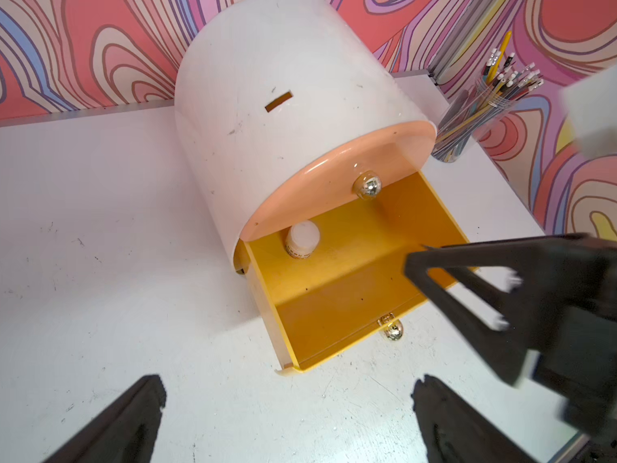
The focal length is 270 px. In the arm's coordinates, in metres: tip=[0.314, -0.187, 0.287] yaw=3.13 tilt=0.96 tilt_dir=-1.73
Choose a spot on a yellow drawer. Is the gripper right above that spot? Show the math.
Yellow drawer: at (324, 297)
Where the gripper would land: (240, 388)
Error right in the picture ~ 0.078 m
Error up in the picture ~ 0.083 m
Picture right, in the arm's axes = (cos(yaw), sin(yaw)) = (cos(3.13), sin(3.13)) = (-1.000, 0.012)
Picture up, in the arm's axes = (-sin(yaw), cos(yaw)) = (-0.012, -1.000)
Move = error right * picture right + error up * picture up = 0.078 * (-1.000, 0.012) + 0.083 * (-0.012, -1.000) = (-0.079, -0.082) m
New position = tip + move = (0.314, -0.187) + (-0.079, -0.082) = (0.235, -0.269) m
Length of the move = sqrt((-0.079)**2 + (-0.082)**2) = 0.114 m
Lined up (within 0.02 m)? 0.114 >= 0.02, so no
